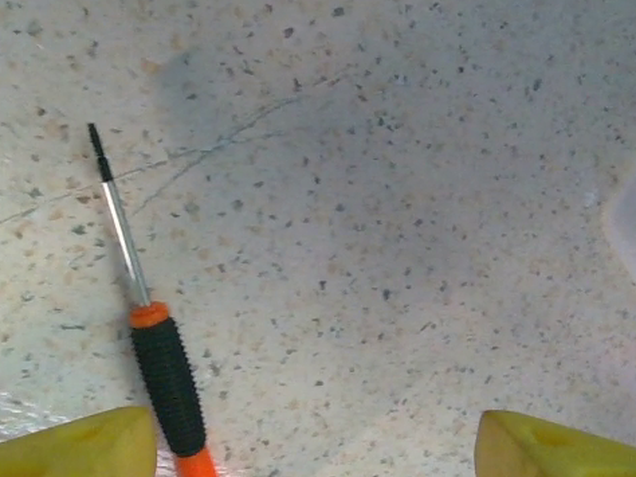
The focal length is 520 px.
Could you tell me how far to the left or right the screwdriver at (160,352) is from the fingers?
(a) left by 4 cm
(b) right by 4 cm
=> (a) left by 4 cm
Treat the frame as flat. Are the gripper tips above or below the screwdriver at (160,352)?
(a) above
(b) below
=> (b) below
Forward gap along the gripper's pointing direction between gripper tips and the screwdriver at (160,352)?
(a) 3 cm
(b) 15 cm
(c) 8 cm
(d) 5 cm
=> (d) 5 cm
